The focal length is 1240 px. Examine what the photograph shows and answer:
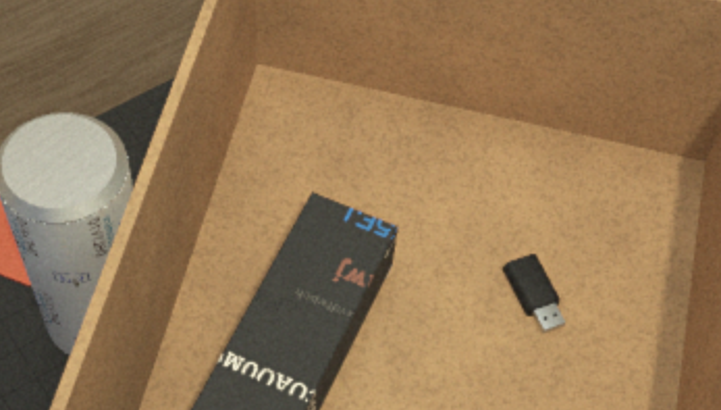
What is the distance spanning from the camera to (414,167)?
26.16 inches

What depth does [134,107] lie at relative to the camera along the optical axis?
0.679 metres

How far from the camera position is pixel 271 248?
0.632 m

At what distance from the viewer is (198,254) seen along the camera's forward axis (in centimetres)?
62.8

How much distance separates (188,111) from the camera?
0.553 m

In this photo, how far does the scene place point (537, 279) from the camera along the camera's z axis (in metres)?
0.620

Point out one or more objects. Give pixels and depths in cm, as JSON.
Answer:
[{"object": "can", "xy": [63, 211], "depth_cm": 48.5}, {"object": "plug", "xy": [535, 292], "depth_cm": 61.6}]
